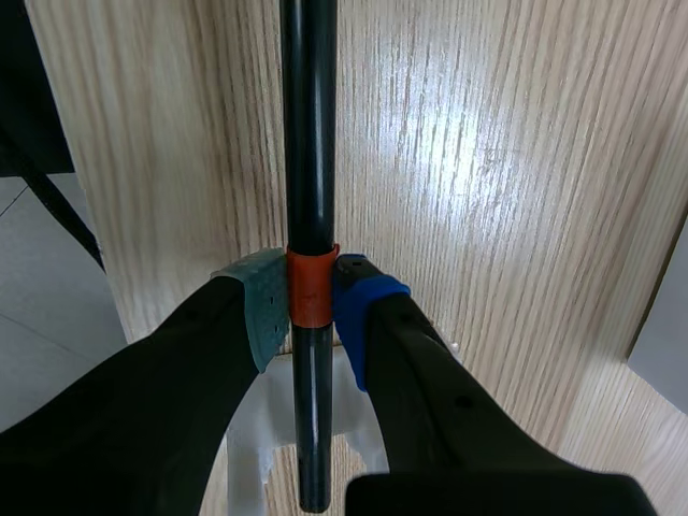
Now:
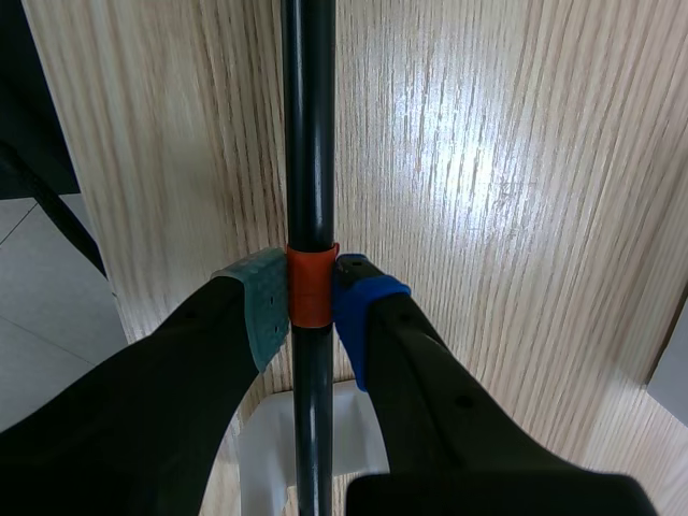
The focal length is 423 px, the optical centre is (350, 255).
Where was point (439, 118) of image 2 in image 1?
[424, 81]
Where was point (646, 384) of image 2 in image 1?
[626, 358]
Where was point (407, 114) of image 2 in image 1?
[394, 75]
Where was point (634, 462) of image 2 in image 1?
[615, 436]
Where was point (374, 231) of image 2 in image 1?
[361, 194]
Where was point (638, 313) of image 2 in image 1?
[618, 286]
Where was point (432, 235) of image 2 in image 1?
[418, 200]
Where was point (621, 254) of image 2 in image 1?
[603, 225]
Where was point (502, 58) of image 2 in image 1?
[486, 22]
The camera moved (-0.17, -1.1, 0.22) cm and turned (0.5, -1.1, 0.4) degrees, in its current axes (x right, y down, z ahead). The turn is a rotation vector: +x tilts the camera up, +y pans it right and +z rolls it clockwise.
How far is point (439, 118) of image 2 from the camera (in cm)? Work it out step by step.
Same point in image 1: (424, 81)
Lens distortion: small
Without the rotation = (424, 81) rotated by (-0.5, 1.1, -0.4) degrees = (431, 84)
Parallax in y = 84 - 118 = -34 px
Pixels from centre = 84 - 255 = -171 px
Depth = (focal length * move down - pixels from centre * move ahead) / parallax = (423 * (-1.1) - (-171) * 0.22) / (-34) = (-465.3 - (-37.62)) / (-34) = -427.68 / (-34) = 12.6 cm
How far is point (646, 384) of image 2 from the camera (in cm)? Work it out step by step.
Same point in image 1: (626, 358)
Lens distortion: small
Without the rotation = (626, 358) rotated by (-0.5, 1.1, -0.4) degrees = (639, 361)
Parallax in y = 361 - 384 = -23 px
Pixels from centre = 361 - 255 = 106 px
Depth = (focal length * move down - pixels from centre * move ahead) / parallax = (423 * (-1.1) - 106 * 0.22) / (-23) = (-465.3 - 23.32) / (-23) = -488.62 / (-23) = 21.2 cm
